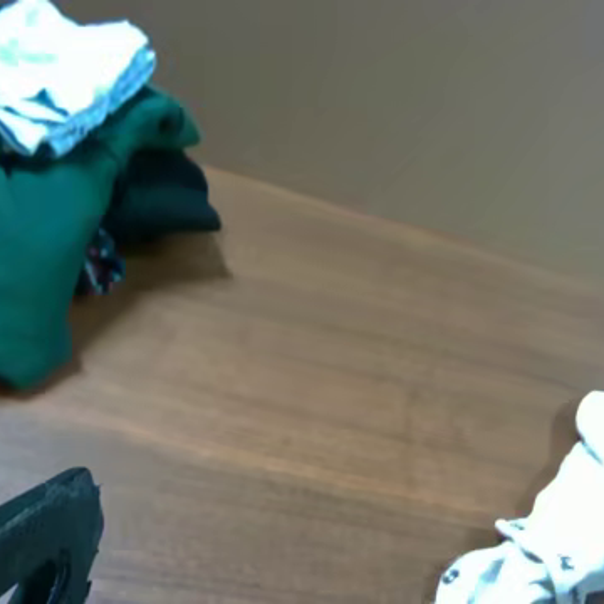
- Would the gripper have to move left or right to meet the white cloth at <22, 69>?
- Left
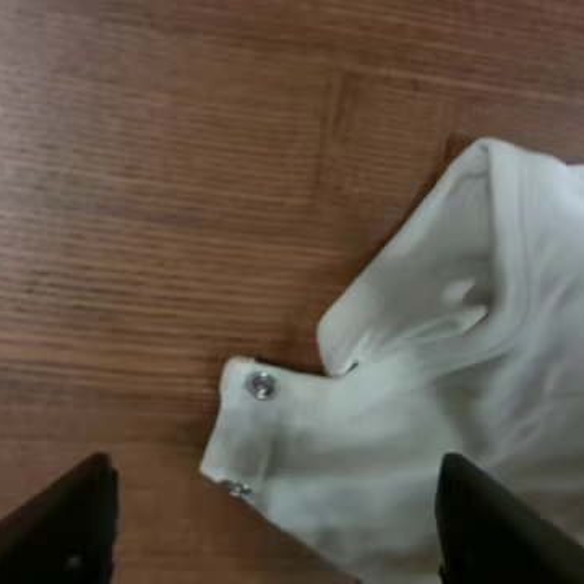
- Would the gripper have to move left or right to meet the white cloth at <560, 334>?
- Right
